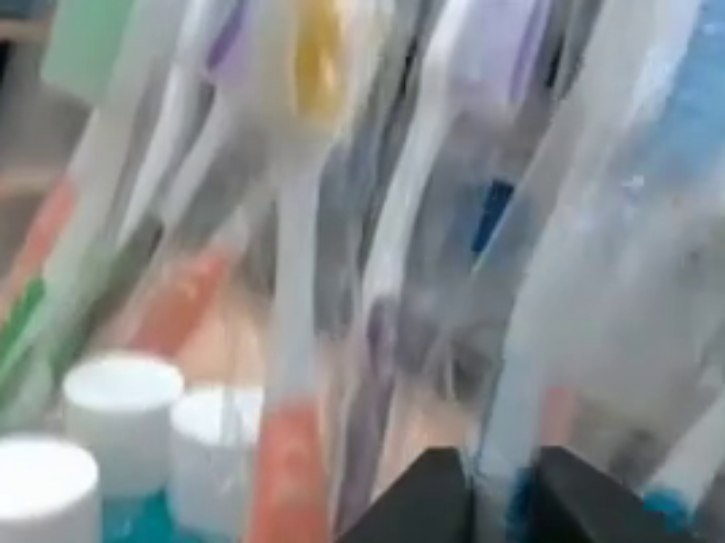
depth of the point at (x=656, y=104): 9 cm
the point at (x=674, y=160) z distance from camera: 9 cm
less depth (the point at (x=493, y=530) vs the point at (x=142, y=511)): The point at (x=493, y=530)
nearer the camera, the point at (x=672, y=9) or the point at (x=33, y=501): The point at (x=672, y=9)
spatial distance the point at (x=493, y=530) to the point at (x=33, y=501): 7 cm
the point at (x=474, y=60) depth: 10 cm
